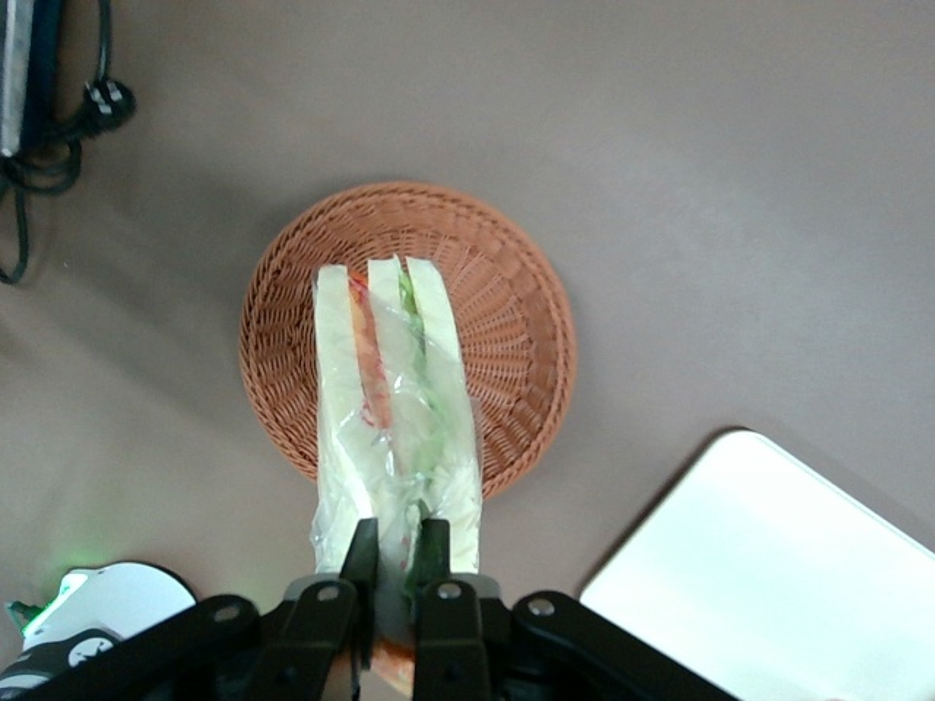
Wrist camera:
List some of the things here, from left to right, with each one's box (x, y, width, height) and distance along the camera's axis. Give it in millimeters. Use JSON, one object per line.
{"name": "brown wicker basket", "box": [240, 183, 336, 314], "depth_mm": 515}
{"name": "white rectangular board", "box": [581, 431, 354, 270], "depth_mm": 570}

